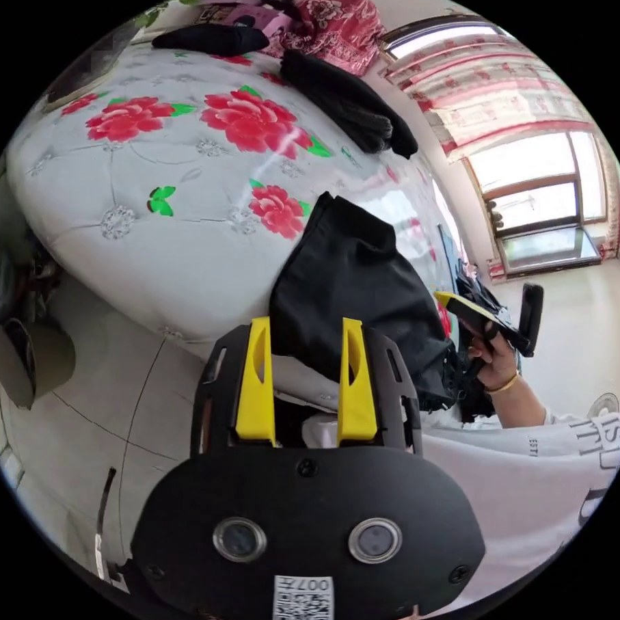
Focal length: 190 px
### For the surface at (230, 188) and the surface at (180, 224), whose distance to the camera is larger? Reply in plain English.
The surface at (230, 188) is farther.

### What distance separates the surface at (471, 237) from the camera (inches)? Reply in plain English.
It's 72.1 in away.

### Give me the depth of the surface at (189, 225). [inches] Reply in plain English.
Roughly 6.4 in.

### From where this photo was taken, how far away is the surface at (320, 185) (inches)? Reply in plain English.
The camera is 12.1 in from the surface at (320, 185).

